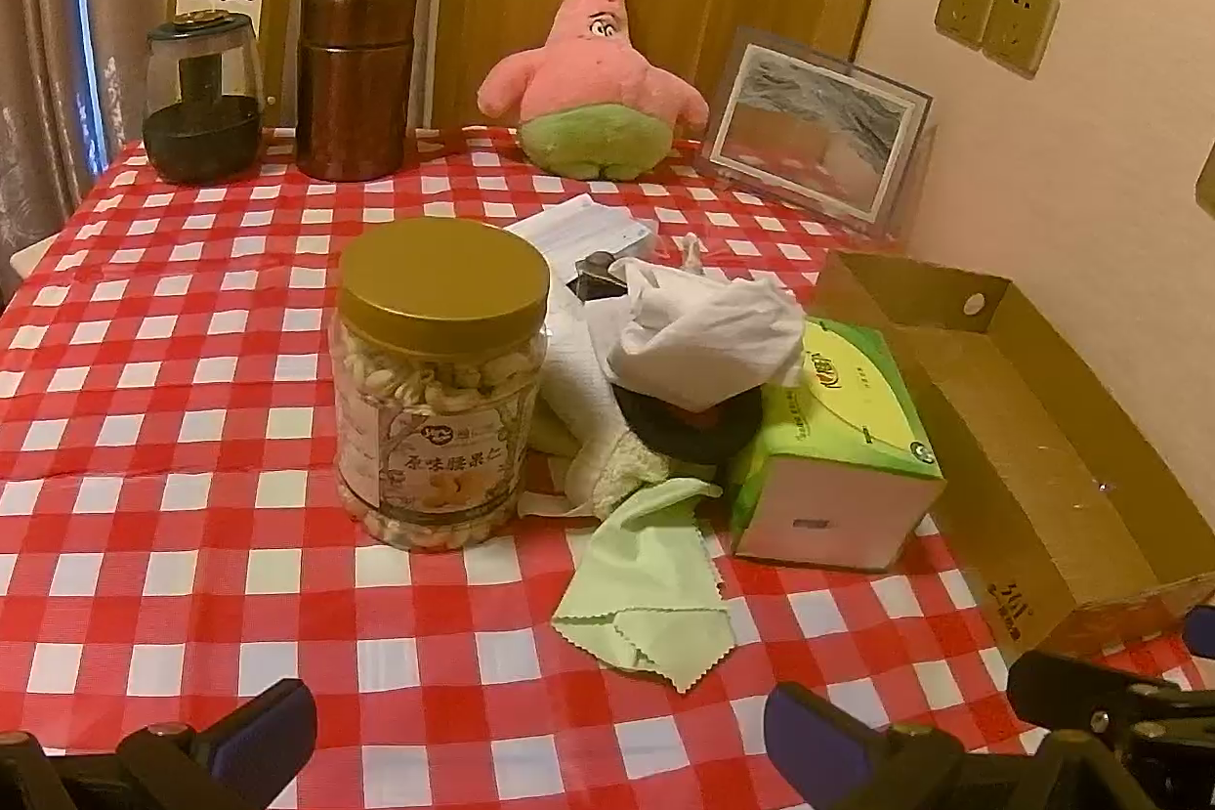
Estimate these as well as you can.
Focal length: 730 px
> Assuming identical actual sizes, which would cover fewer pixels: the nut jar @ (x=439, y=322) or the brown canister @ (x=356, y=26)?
the brown canister
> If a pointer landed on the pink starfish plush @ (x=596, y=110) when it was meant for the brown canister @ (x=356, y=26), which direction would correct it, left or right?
left
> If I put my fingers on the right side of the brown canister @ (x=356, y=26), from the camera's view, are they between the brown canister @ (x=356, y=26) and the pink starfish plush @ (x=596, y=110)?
yes
